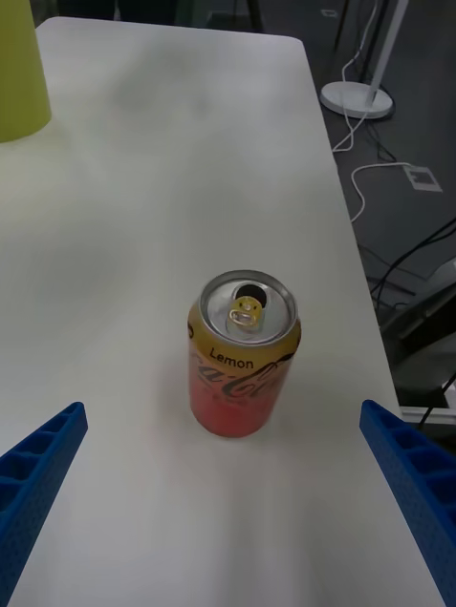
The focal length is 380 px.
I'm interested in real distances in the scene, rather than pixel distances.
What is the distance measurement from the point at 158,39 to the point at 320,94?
7.271 ft

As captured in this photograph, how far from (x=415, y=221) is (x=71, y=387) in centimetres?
186.5

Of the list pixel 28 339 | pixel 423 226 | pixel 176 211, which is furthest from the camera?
pixel 423 226

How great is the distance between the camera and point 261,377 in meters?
0.21

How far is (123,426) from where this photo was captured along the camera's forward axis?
28.5 centimetres

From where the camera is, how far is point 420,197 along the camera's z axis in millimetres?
1921

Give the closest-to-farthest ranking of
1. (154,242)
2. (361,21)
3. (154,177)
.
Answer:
(154,242)
(154,177)
(361,21)

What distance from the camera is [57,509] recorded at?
246mm

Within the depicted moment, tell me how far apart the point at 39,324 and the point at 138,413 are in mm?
130

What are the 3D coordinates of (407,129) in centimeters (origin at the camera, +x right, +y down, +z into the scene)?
(114.5, -111.2, 238.6)

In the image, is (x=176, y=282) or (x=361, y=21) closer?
(x=176, y=282)

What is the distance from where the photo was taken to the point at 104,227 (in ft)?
1.41

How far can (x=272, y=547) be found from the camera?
24.0cm

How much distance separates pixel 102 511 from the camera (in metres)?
0.25

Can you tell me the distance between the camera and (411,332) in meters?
0.75

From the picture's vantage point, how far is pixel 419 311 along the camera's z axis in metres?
0.71

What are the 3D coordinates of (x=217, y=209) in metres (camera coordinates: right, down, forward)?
(-0.013, -0.117, 0.465)

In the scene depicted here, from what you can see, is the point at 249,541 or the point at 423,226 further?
the point at 423,226

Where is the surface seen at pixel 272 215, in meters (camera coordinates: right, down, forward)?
(0.056, -0.110, 0.466)

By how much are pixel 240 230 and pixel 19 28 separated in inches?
15.05

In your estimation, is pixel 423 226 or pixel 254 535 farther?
pixel 423 226

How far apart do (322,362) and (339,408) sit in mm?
44

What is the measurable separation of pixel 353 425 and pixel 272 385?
0.12 meters
